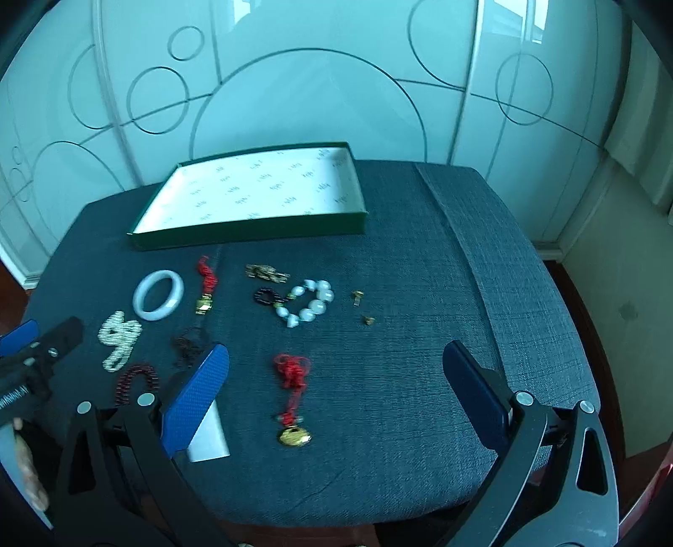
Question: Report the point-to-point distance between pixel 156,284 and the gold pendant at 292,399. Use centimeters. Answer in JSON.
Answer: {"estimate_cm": 22.3}

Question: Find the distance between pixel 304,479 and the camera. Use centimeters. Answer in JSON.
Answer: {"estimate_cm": 15.5}

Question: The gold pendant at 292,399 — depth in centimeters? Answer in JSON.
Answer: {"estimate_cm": 19.6}

